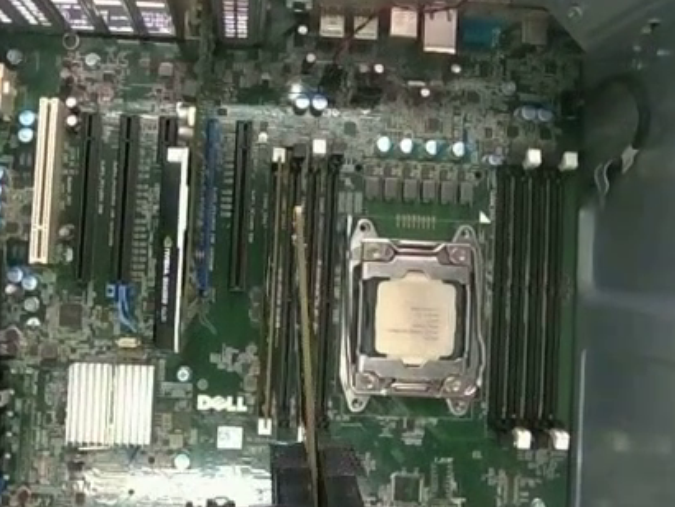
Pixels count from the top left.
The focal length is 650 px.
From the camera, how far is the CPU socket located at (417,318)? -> 13.9 inches.
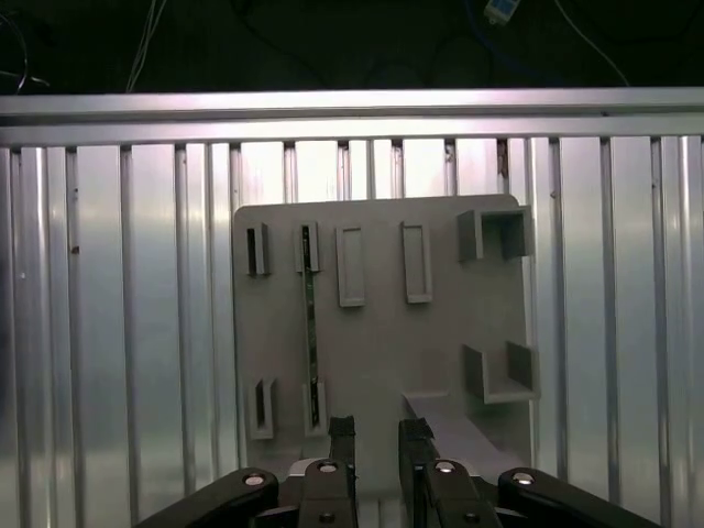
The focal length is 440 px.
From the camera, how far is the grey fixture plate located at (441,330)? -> 12.4 inches.
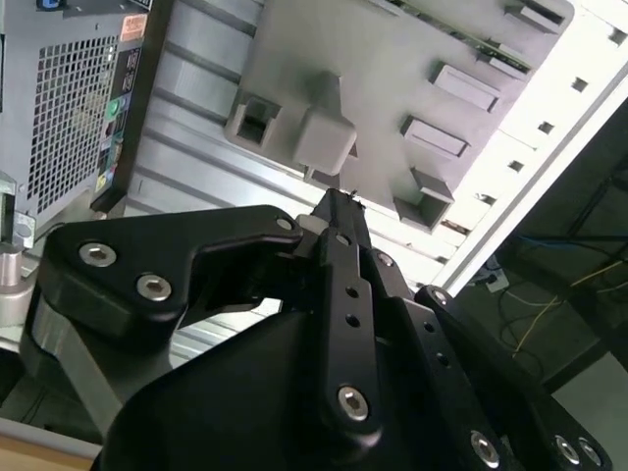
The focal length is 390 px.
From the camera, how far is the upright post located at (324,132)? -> 7.9 inches.
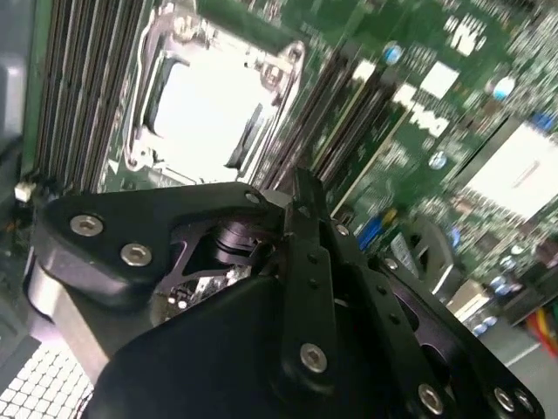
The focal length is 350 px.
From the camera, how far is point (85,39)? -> 6.5 inches.
